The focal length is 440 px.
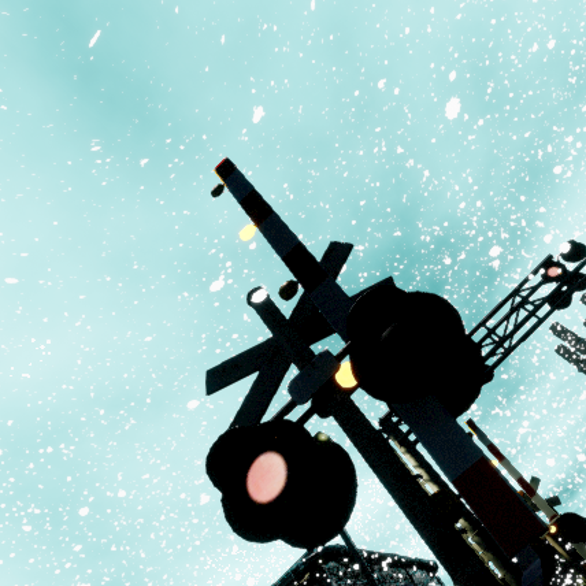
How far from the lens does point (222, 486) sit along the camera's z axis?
2.68 metres

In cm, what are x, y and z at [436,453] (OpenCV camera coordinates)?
(83, 94, 237)

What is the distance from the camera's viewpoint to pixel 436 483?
11.2 metres

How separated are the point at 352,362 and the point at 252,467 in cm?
94

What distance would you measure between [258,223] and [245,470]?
8.66 feet

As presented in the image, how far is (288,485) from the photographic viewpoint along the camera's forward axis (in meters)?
2.58

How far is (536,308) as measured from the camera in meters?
11.9

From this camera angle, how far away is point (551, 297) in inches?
468

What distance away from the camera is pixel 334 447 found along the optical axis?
3.08m

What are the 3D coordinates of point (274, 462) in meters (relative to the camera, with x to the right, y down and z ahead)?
(-0.11, 1.08, 2.71)

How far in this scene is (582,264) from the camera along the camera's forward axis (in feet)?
38.8

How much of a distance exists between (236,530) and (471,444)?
5.03 feet

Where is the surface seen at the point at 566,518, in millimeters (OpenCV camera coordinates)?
(7041, 5821, 9918)

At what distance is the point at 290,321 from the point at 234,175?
241cm

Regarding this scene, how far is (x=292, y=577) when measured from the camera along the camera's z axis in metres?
27.4

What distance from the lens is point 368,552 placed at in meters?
31.4

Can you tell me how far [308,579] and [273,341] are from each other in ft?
102

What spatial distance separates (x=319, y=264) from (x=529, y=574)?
269cm
